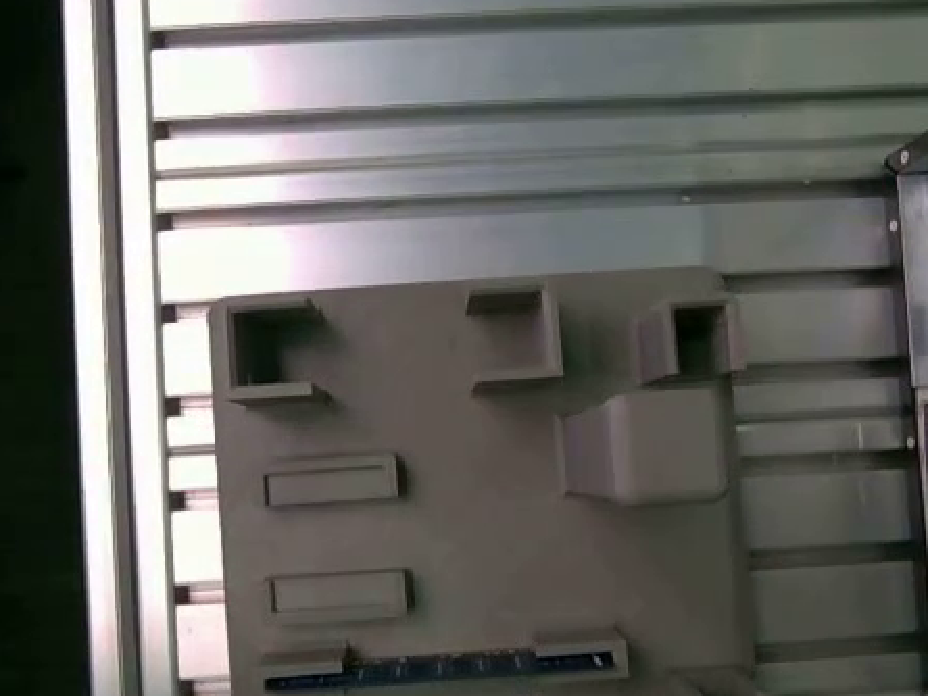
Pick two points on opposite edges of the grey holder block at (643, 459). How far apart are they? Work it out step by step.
Actual size ≈ 2.8 cm
Opposite edges: (639, 392), (647, 504)
Apparent size = √((647 - 639)² + (504 - 392)²) = 112 px
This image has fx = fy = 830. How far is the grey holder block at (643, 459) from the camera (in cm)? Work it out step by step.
Distance = focal length · actual size / apparent size = 830 · 2.8 / 112 = 20.8 cm
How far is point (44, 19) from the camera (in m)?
1.196
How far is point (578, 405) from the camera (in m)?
0.346
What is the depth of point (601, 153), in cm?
35.7
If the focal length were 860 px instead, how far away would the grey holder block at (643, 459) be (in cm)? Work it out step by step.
Distance = focal length · actual size / apparent size = 860 · 2.8 / 112 = 21.5 cm
